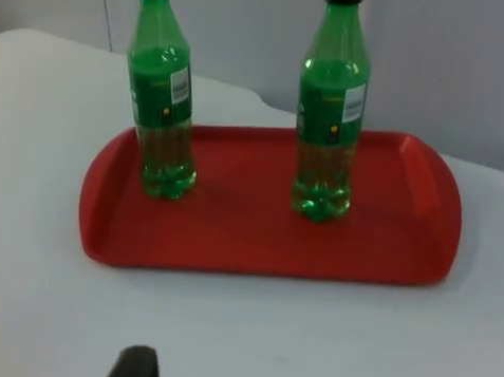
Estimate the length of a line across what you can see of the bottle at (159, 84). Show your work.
Real size ≈ 5.9 cm
Opposite edges: (131, 86), (190, 82)
Apparent size = √((190 - 131)² + (86 - 82)²) = 59 px
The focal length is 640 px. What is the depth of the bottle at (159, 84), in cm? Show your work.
Depth = focal length · real size / apparent size = 640 · 5.9 / 59 = 64.0 cm
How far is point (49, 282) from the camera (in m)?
0.618
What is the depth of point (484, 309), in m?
0.569
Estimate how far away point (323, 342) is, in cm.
54.6
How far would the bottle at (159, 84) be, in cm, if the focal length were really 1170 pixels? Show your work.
Depth = focal length · real size / apparent size = 1170 · 5.9 / 59 = 117.0 cm
